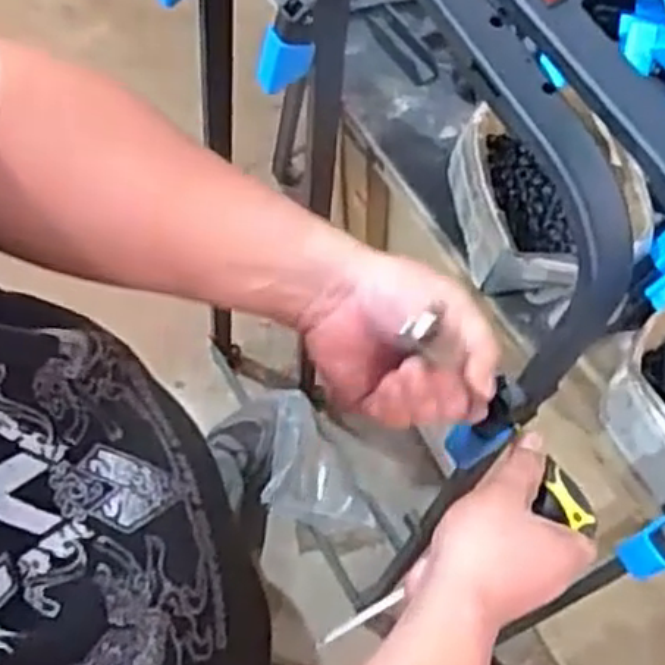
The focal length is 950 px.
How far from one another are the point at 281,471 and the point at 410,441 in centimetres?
23.5

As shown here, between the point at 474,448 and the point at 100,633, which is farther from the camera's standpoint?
the point at 474,448

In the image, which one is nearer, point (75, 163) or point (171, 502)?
point (171, 502)

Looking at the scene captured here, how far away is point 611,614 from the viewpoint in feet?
3.446

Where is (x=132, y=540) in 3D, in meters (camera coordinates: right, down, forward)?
(-0.083, 0.087, 0.400)

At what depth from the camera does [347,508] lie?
1.443m

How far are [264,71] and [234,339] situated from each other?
842 millimetres

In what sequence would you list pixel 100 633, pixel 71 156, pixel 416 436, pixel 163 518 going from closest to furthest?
pixel 100 633, pixel 163 518, pixel 71 156, pixel 416 436

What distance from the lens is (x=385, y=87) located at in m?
0.880

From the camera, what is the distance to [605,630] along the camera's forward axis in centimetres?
110.1

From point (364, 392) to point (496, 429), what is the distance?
0.116 metres

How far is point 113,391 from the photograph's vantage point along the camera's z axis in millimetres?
452

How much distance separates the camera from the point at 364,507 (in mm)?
1458

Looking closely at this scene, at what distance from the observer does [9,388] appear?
382 mm

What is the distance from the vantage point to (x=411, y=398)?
21.31 inches

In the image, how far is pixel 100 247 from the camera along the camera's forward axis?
1.694 feet

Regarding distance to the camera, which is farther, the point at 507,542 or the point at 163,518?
the point at 507,542

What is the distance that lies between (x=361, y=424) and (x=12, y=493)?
119.5 cm

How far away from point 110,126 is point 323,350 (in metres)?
0.174

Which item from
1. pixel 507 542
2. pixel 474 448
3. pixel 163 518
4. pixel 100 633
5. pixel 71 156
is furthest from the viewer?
pixel 474 448

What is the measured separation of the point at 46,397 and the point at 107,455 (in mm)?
37

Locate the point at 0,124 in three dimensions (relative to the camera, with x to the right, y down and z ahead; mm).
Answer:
(-160, -101, 466)

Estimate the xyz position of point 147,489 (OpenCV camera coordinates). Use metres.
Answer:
(-0.082, 0.070, 0.423)
